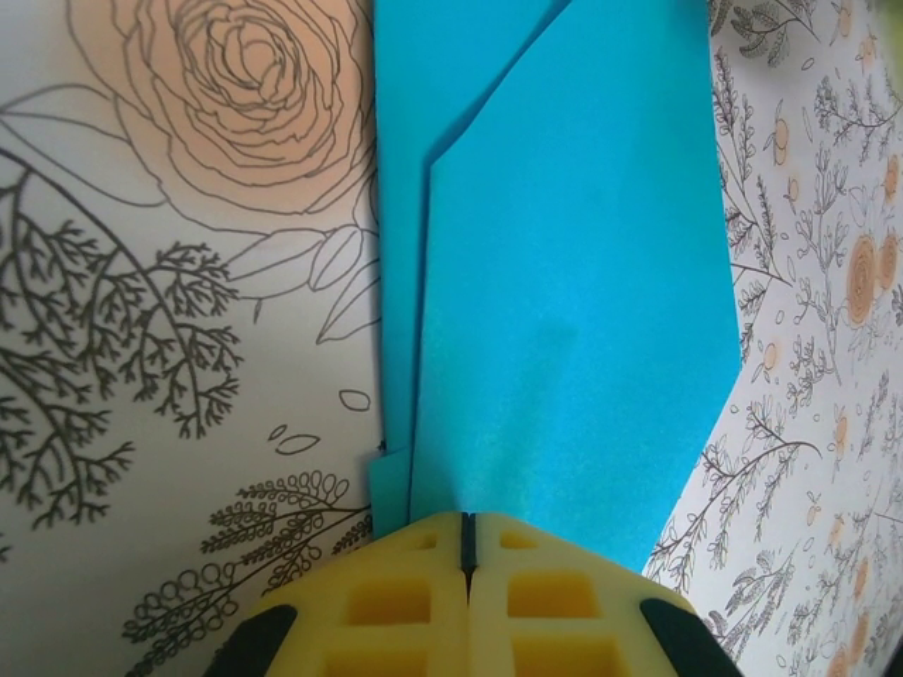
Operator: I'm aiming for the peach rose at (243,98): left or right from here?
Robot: left
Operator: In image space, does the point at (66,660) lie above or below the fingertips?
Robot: below
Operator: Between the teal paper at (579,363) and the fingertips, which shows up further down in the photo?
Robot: the fingertips
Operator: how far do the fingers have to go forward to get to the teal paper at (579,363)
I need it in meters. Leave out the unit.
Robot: 0.025
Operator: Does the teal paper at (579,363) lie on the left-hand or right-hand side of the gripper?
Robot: right
